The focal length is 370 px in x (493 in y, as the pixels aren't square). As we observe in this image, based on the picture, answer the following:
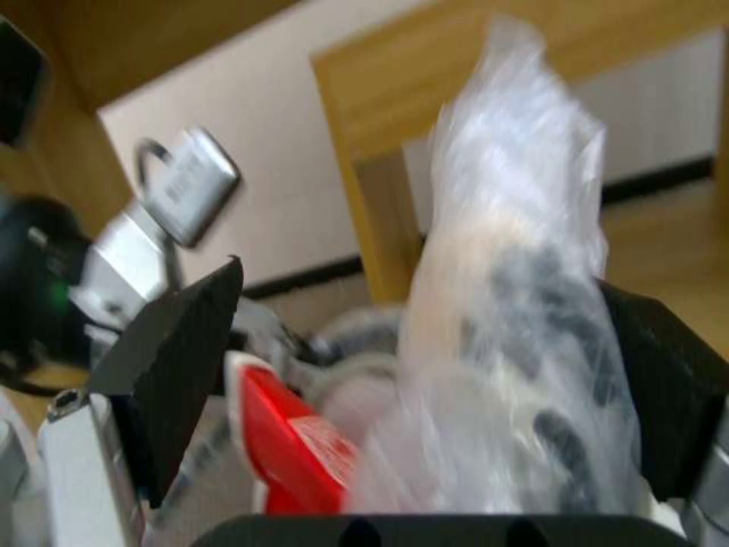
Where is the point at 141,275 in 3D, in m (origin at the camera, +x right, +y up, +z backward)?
(-0.095, -0.001, -0.157)

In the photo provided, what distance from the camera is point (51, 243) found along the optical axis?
0.516 ft

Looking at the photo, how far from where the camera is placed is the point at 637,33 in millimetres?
312

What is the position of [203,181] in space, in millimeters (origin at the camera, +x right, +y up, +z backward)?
(-72, 31, -165)

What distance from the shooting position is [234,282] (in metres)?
0.115

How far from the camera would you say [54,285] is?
153 millimetres

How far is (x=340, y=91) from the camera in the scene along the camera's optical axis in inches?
14.90

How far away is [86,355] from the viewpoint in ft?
0.515

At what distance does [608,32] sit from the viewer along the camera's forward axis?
0.316 meters

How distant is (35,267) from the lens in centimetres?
15.2

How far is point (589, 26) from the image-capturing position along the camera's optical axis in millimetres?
318
